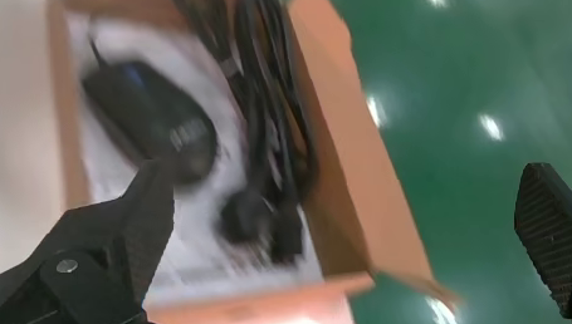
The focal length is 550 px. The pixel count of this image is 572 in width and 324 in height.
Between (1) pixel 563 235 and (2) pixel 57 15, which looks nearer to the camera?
(1) pixel 563 235

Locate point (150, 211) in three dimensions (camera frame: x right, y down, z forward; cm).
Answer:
(-3.1, 1.1, 12.9)

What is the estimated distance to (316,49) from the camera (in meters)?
0.447

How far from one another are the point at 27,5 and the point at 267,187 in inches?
7.97

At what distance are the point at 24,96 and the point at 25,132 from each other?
0.084 ft

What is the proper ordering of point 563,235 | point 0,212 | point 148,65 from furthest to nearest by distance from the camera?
point 148,65, point 0,212, point 563,235

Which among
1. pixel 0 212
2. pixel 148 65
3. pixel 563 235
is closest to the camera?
pixel 563 235

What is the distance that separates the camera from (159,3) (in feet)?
1.323

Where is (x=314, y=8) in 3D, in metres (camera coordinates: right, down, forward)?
(0.026, -0.138, 0.487)

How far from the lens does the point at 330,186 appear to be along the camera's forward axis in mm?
391

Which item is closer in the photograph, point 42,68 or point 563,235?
point 563,235

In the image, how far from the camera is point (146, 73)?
37.7cm

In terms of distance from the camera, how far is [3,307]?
0.094 meters

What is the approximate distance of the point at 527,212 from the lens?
141 mm

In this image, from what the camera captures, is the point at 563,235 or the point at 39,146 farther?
the point at 39,146

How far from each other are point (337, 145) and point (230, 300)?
143 mm

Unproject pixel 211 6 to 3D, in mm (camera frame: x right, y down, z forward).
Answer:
(-56, -118, 417)

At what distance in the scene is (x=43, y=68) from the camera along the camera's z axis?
14.05 inches

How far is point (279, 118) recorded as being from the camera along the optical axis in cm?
39.9

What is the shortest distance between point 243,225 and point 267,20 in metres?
0.157

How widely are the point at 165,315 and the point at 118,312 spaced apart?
0.708ft

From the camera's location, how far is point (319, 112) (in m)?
0.409

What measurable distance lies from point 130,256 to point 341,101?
1.096 feet
